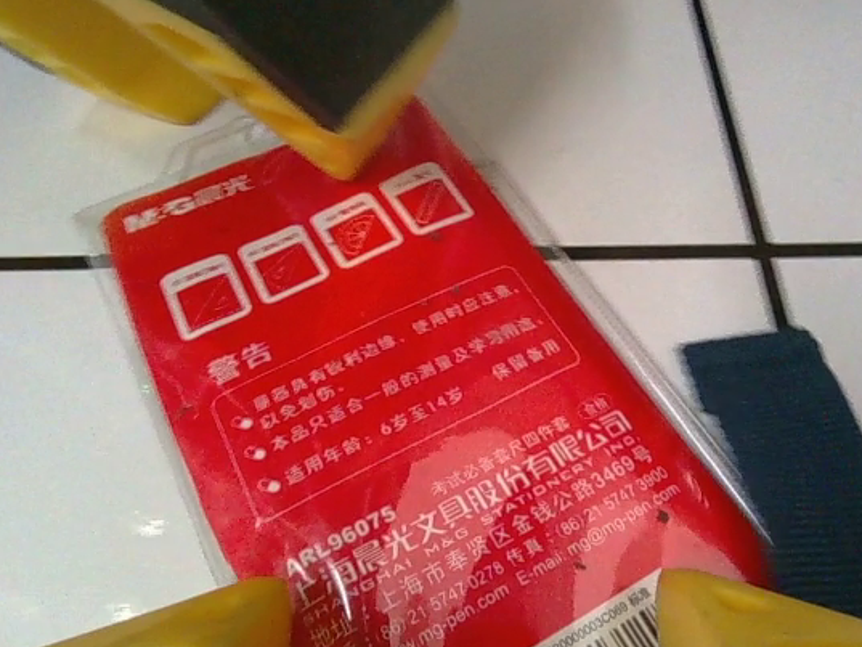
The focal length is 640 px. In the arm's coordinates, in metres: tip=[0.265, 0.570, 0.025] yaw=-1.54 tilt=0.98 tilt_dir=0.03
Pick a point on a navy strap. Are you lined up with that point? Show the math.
Navy strap: at (843, 554)
Where the gripper would land, going straight down: (469, 616)
Gap right in the image ≈ 0.061 m
Gap up in the image ≈ 0.009 m
Image right, in the arm's axes = (cos(yaw), sin(yaw)) = (cos(-1.54), sin(-1.54)) = (0.031, -1.000)
Image up, in the arm's axes = (-sin(yaw), cos(yaw)) = (1.000, 0.031)
Move = gap right × image right + gap up × image up = 0.061 × (0.031, -1.000) + 0.009 × (1.000, 0.031) = (0.011, -0.061) m
Target = tip + move = (0.265, 0.570) + (0.011, -0.061) = (0.276, 0.509) m
Distance to move = √(0.011² + (-0.061)²) = 0.062 m
Lined up (within 0.02 m)? 0.062 ≥ 0.02, so no
